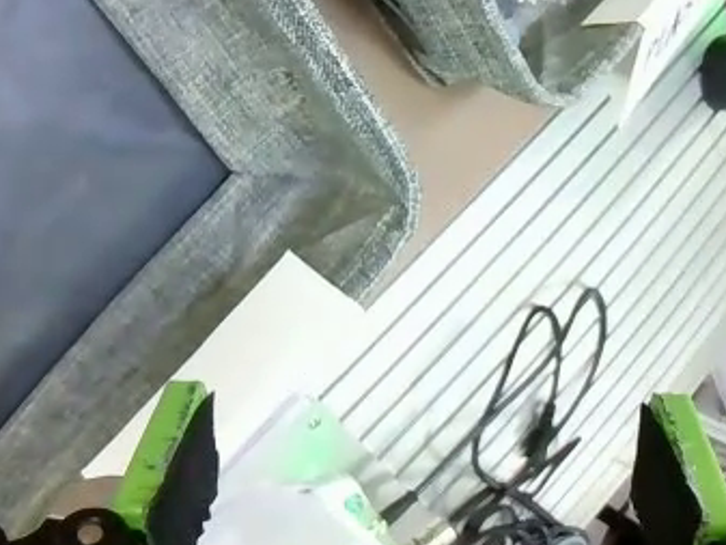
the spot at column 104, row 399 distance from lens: 34.0 centimeters
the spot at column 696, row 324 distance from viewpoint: 85.5 centimeters
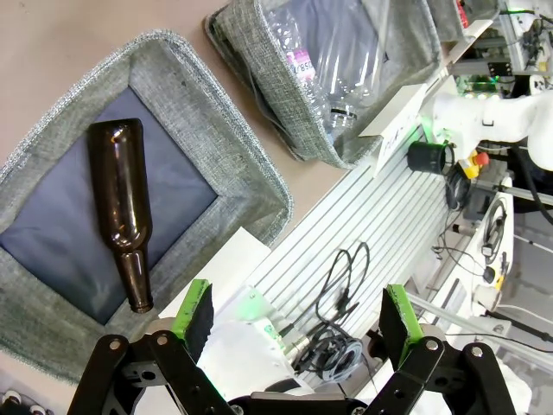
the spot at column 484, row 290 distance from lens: 92.2 centimeters
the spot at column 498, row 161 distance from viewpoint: 115.7 centimeters
